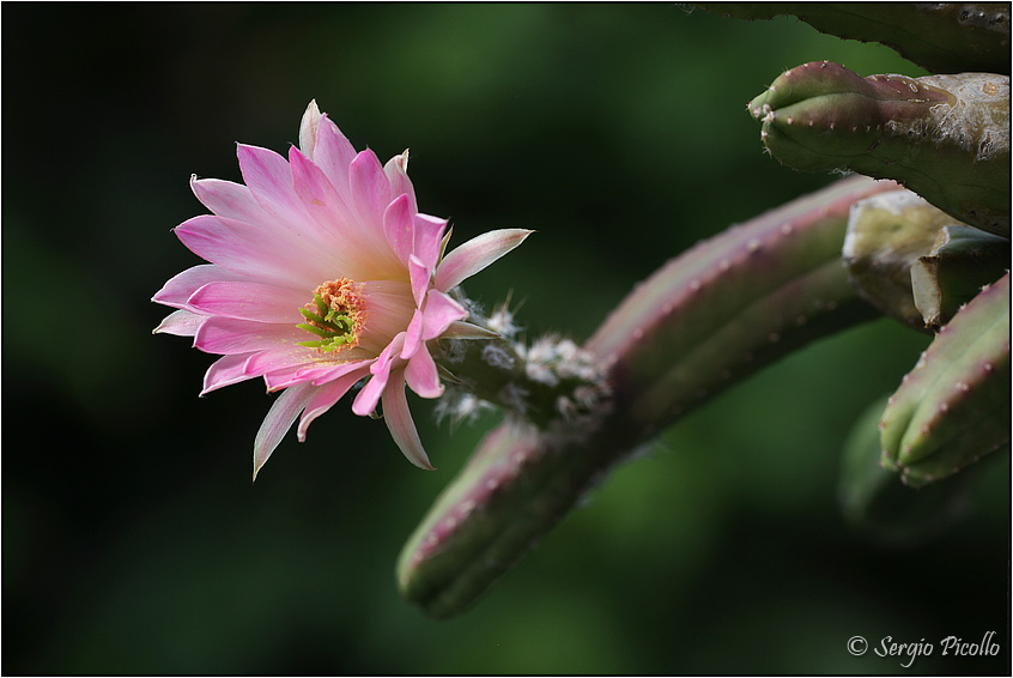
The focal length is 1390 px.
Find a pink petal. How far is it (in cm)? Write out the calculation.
Location: (253, 250)
Endpoints: (176, 226), (326, 273)
Size in the image = √((326 − 176)² + (273 − 226)²) = 157 px
Real size ≈ 3.0 cm
Distance = focal length × real size ÷ size in the image = 1390 × 3.0 ÷ 157 = 26.6 cm
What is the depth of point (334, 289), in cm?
26.8
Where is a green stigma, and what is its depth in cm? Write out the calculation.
Location: (327, 326)
Endpoints: (301, 308), (351, 343)
Size in the image = √((351 − 301)² + (343 − 308)²) = 61 px
Real size ≈ 1.2 cm
Distance = focal length × real size ÷ size in the image = 1390 × 1.2 ÷ 61 = 27.3 cm
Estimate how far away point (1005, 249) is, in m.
0.263
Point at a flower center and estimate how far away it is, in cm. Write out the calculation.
Location: (334, 315)
Endpoints: (320, 351), (349, 279)
Size in the image = √((349 − 320)² + (351 − 279)²) = 78 px
Real size ≈ 1.5 cm
Distance = focal length × real size ÷ size in the image = 1390 × 1.5 ÷ 78 = 26.7 cm
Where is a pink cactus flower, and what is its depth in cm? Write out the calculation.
Location: (325, 282)
Endpoints: (192, 185), (440, 382)
Size in the image = √((440 − 192)² + (382 − 185)²) = 317 px
Real size ≈ 6.0 cm
Distance = focal length × real size ÷ size in the image = 1390 × 6.0 ÷ 317 = 26.3 cm
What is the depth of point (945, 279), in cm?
26.3
